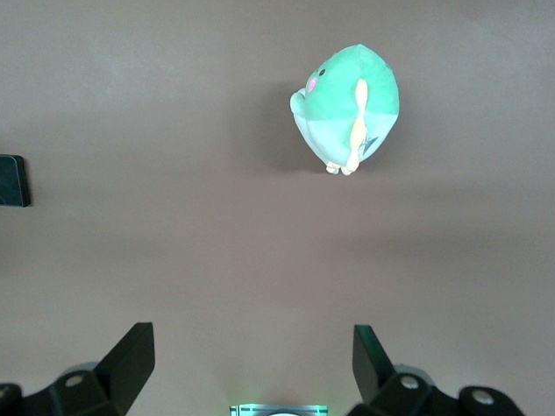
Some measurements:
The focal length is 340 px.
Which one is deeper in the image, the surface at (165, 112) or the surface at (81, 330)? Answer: the surface at (81, 330)
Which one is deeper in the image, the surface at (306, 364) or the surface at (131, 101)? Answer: the surface at (306, 364)
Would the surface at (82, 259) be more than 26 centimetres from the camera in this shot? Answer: yes
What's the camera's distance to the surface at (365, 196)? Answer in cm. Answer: approx. 55.1 centimetres
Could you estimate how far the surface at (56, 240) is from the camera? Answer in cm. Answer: approx. 58.6 centimetres
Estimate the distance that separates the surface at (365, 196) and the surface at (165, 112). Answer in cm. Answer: approx. 34.2 centimetres
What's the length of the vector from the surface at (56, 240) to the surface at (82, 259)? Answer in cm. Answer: approx. 5.4 centimetres
